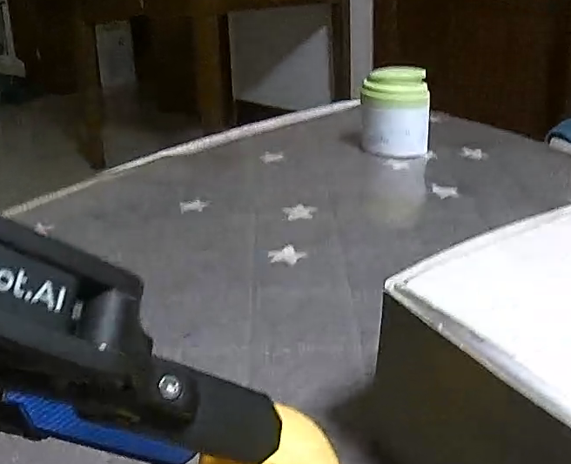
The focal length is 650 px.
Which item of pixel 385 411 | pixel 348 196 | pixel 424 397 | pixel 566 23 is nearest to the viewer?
pixel 424 397

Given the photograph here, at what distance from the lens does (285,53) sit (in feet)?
9.156

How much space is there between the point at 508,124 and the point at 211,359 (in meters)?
2.282

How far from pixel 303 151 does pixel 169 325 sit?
0.303 metres

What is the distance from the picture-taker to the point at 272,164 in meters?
0.557

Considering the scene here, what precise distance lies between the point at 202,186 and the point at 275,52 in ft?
8.047

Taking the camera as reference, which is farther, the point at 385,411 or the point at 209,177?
the point at 209,177

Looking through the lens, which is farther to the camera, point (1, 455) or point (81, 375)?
point (1, 455)

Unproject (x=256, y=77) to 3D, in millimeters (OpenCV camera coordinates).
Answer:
(-121, -728, 2968)

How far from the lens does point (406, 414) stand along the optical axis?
219mm

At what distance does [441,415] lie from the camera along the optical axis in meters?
0.202

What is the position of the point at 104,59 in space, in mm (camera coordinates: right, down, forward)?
(-1129, -1171, 4043)

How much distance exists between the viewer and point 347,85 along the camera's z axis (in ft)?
8.640

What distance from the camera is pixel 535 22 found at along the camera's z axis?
2.152 m

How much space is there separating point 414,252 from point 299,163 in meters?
0.185

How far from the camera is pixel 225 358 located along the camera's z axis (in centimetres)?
29.9

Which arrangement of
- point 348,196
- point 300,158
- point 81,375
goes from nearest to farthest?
point 81,375
point 348,196
point 300,158

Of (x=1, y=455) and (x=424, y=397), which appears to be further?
(x=1, y=455)

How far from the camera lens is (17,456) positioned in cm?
23.5

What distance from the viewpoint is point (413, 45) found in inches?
97.92

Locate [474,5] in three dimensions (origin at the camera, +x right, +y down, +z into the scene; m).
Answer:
(0.723, -0.894, 2.312)

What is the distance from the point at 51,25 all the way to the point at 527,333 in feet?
14.043

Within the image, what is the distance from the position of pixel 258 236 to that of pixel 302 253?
0.037 meters
